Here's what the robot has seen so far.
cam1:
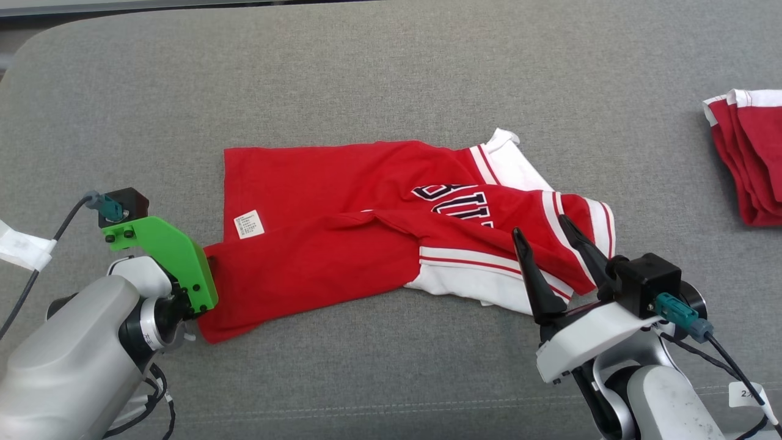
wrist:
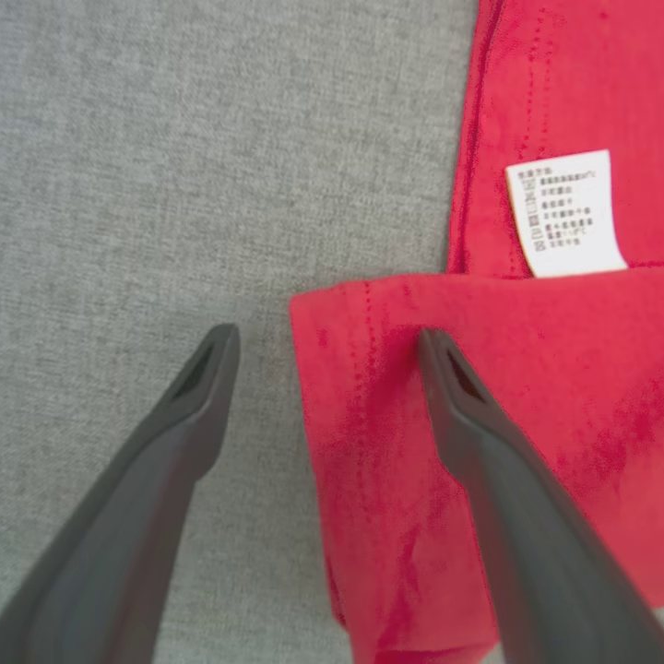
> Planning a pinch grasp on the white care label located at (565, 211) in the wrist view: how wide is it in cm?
2.6 cm
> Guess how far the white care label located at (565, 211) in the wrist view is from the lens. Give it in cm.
11.3 cm
